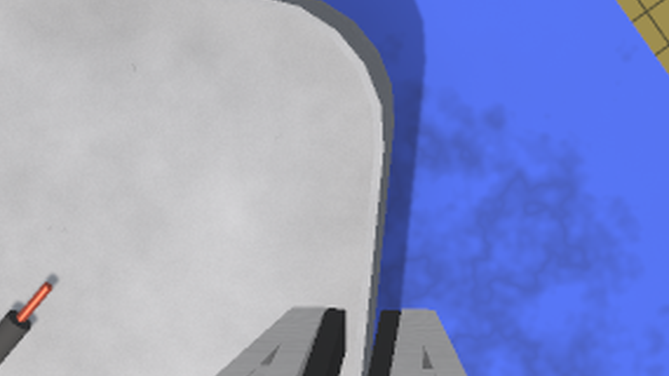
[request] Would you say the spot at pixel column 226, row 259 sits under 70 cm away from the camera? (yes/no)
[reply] Yes
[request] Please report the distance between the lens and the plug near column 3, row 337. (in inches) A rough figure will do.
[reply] 17 in
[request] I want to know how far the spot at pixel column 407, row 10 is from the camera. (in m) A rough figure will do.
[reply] 0.39 m
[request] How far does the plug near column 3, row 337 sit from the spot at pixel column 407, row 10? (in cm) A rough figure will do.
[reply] 19 cm
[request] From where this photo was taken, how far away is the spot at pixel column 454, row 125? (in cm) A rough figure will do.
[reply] 40 cm
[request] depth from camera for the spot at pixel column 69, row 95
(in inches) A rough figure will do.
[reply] 16 in
